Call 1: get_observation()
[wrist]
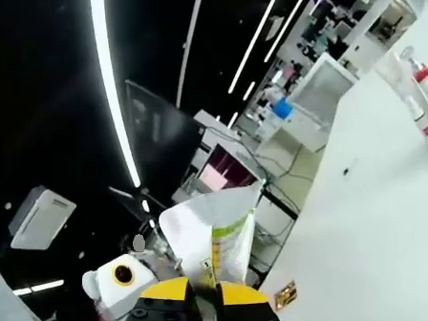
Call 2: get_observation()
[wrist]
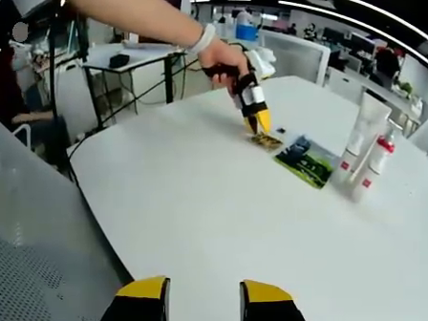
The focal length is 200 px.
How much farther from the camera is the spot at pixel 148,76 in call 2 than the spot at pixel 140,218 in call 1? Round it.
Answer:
0.6 m
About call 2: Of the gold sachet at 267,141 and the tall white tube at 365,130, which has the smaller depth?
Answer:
the tall white tube
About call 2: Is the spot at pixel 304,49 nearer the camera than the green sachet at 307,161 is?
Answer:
no
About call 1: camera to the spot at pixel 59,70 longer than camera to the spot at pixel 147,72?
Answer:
no
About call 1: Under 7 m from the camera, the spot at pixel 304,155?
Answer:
yes
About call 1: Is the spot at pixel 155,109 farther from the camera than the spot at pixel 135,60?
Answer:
no
